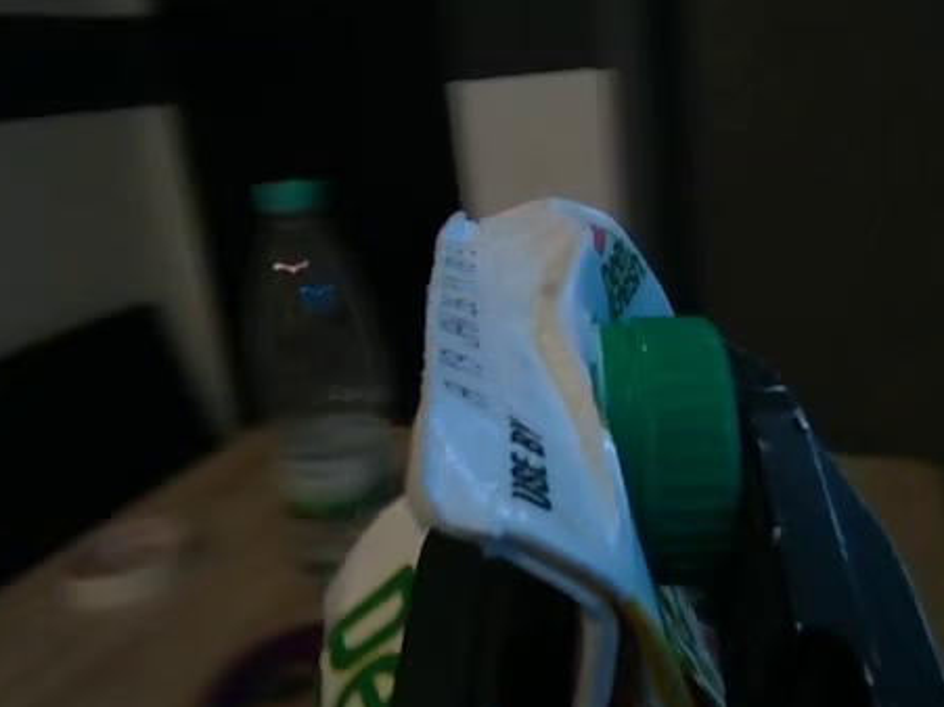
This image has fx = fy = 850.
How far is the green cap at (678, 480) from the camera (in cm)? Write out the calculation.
Physical size: about 2.4 cm
Edges: (663, 319), (688, 582)
Apparent size = sqrt((688 - 663)^2 + (582 - 319)^2) = 264 px
Distance from the camera = focal length * physical size / apparent size = 850 * 2.4 / 264 = 7.7 cm
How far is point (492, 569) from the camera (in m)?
0.07
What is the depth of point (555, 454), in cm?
6.8
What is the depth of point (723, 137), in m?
0.86
